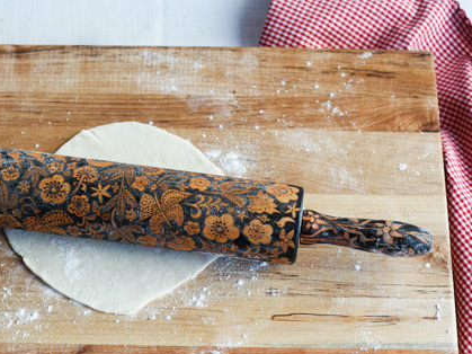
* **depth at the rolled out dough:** 78.5 cm
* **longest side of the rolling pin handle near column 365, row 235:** 9.0 cm
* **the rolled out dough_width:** 14.5 cm
